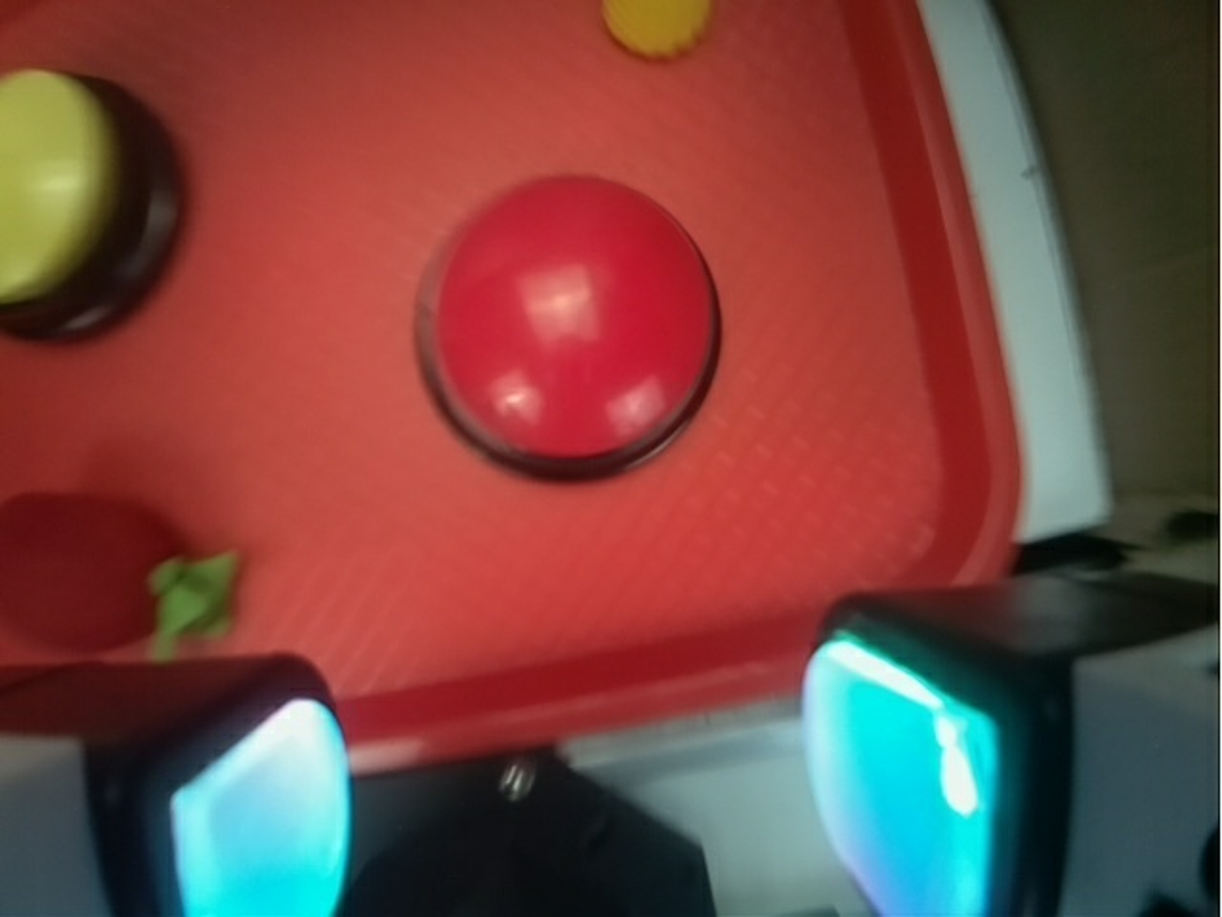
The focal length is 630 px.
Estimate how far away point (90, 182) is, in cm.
15.9
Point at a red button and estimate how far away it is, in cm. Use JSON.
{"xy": [569, 300], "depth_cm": 15.2}
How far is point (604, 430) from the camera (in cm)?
15.8
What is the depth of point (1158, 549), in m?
0.185
